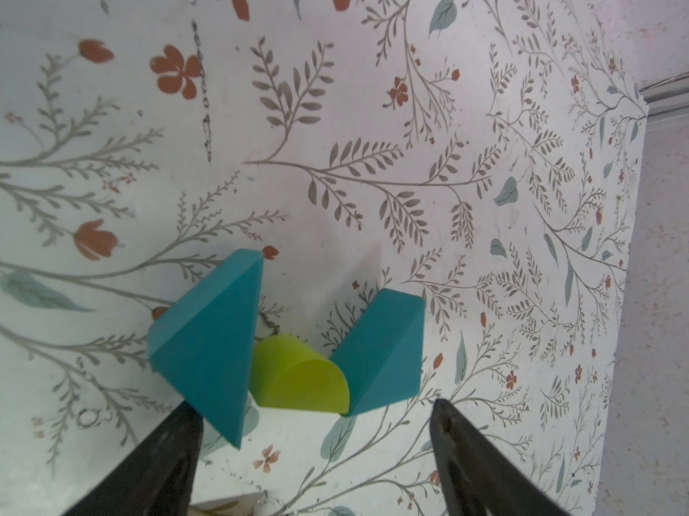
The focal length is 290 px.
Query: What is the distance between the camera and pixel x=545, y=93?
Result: 0.250 m
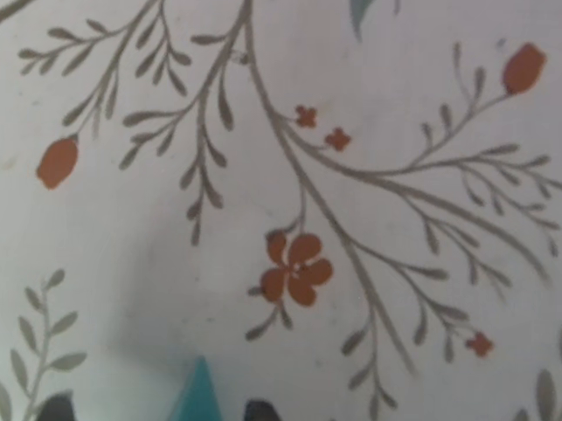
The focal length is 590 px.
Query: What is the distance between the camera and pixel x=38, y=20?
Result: 0.104 m
